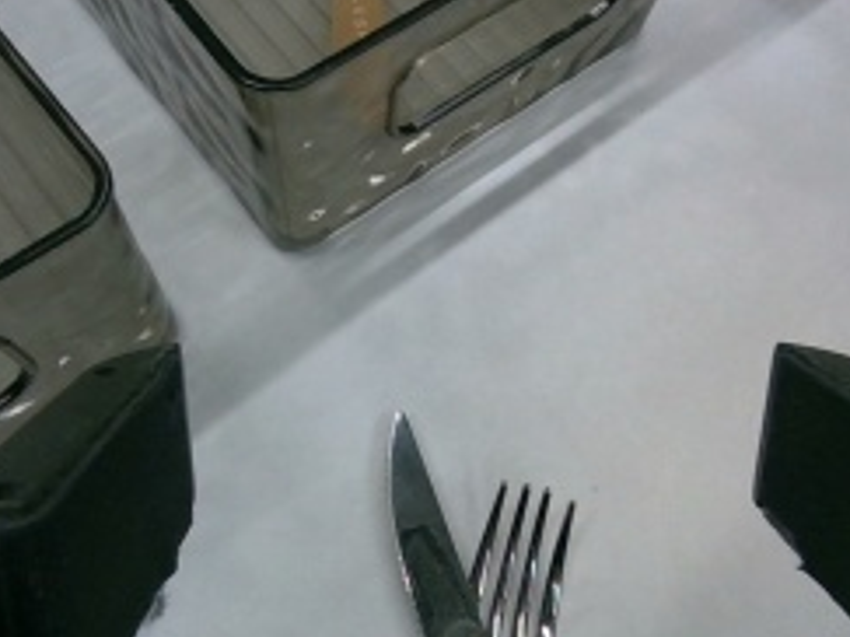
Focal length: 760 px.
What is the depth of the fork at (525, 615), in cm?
19.7
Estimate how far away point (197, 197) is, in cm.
22.5
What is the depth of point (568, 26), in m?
0.219
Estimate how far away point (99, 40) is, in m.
0.241
